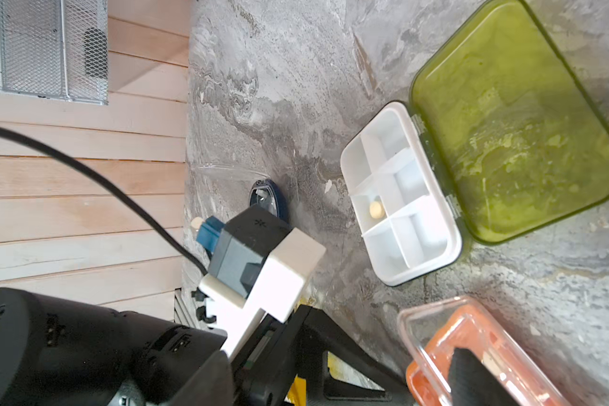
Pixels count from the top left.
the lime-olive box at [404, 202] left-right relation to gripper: right
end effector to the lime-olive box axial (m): 0.100
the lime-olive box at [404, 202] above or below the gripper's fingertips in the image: above
